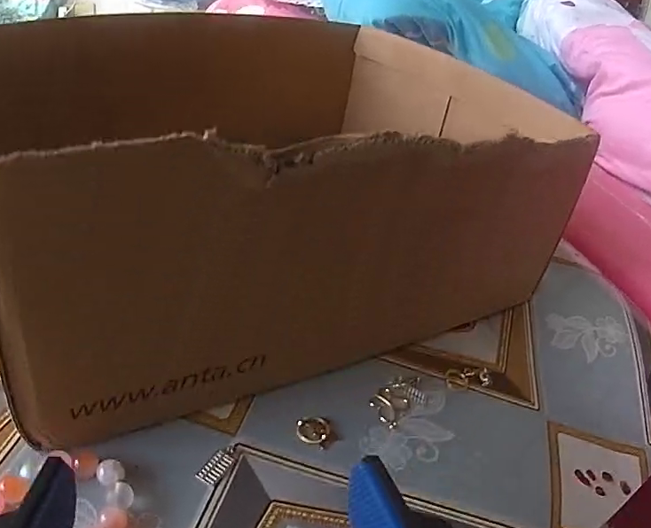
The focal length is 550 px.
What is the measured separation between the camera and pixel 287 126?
0.41 metres

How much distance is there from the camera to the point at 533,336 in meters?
0.31

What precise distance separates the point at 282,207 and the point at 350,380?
10.6cm

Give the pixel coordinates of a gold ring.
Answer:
(312, 430)

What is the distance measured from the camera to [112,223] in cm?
13.1

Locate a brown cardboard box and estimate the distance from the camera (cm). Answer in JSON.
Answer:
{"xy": [250, 273], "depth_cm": 17.1}

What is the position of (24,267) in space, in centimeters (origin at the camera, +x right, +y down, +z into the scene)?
(-7.5, -0.1, 12.2)

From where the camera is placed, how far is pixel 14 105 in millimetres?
281

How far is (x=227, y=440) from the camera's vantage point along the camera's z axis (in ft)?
0.64

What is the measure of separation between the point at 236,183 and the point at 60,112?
22.0 centimetres

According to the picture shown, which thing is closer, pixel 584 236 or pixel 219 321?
pixel 219 321

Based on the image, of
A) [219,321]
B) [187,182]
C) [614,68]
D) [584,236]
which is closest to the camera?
[187,182]

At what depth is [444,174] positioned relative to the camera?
201 millimetres

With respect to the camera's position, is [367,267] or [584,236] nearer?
[367,267]

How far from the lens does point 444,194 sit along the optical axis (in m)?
0.21

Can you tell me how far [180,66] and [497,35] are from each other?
1.471 feet

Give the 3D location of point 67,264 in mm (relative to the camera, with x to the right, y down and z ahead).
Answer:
(-66, -1, 129)

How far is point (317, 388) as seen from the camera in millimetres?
230

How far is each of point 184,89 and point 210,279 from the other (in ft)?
0.75
